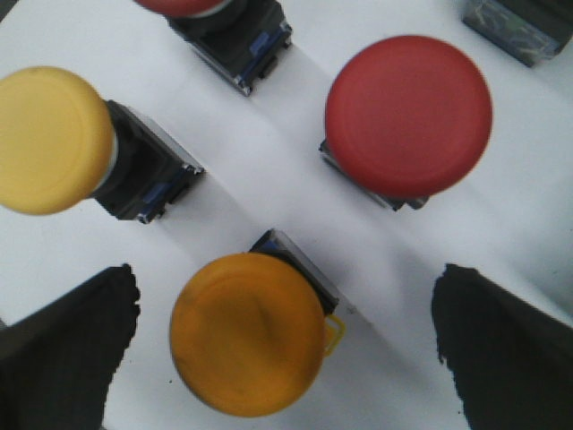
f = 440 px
- If someone at the camera is told to take the leftmost of the two, which do they pick, the red-capped button at x=408, y=116 or the yellow button at x=56, y=130?
- The yellow button.
- In a Ken Burns effect going from the yellow button at x=56, y=130 to the red-capped button at x=408, y=116, does the view drift left or right?
- Right.
